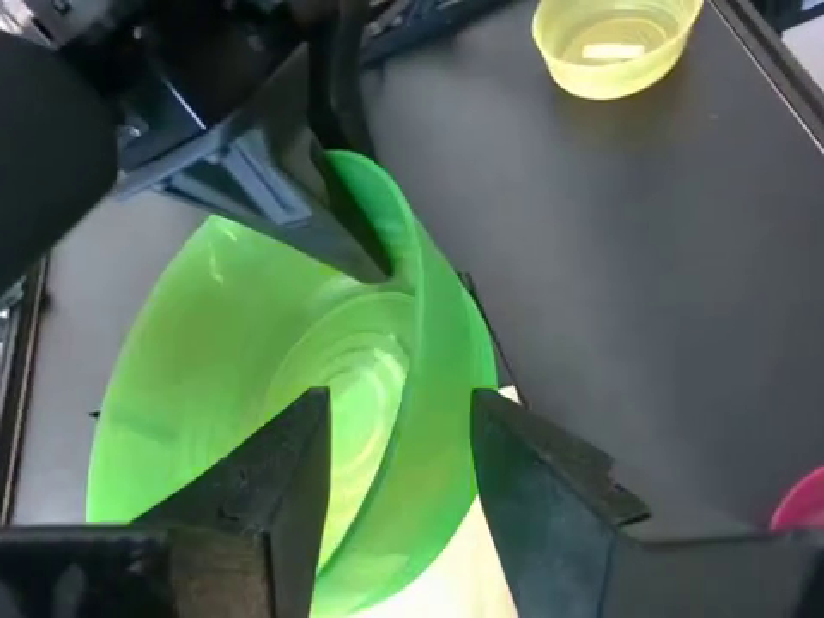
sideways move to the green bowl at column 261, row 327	39 millimeters left
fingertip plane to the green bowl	66 millimeters
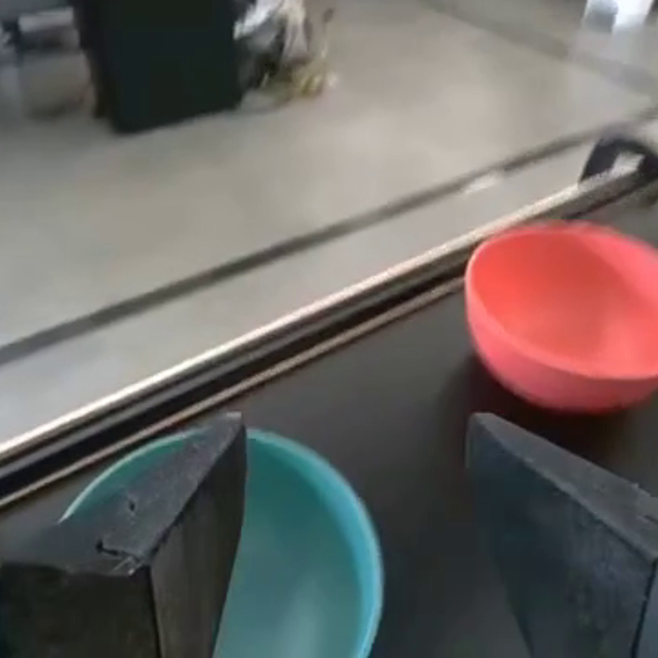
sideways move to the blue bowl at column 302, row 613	12 millimeters left
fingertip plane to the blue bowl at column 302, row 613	144 millimeters
